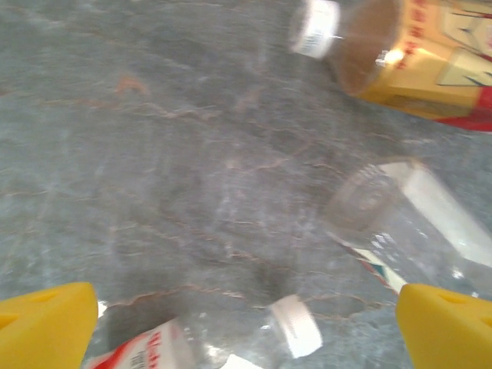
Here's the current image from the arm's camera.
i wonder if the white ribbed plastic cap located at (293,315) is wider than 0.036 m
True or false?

False.

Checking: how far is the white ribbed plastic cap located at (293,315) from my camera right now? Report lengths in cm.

Maybe 16.8 cm.

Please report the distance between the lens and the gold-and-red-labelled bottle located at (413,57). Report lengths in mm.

That's 159 mm.

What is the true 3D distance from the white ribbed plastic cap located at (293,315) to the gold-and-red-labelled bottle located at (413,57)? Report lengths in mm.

The distance is about 154 mm.

